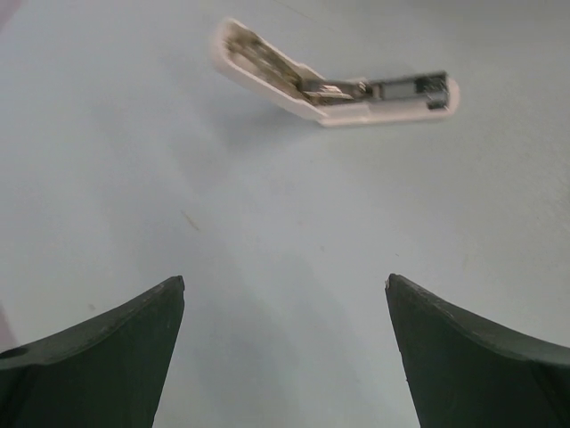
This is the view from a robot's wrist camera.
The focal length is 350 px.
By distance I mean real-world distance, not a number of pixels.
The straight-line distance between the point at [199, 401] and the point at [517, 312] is 26.0 centimeters.
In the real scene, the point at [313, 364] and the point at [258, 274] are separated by 8.4 centimeters, point to point.
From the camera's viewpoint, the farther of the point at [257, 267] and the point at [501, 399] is the point at [257, 267].
